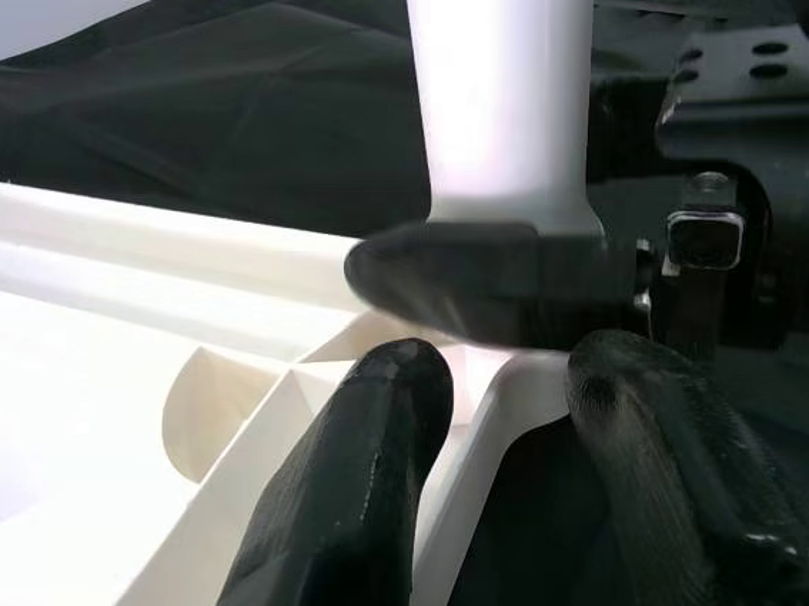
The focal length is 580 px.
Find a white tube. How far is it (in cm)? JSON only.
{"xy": [500, 42], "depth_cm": 10.8}
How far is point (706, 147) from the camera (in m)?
0.10
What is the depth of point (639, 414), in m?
0.07
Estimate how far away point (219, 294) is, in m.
0.21
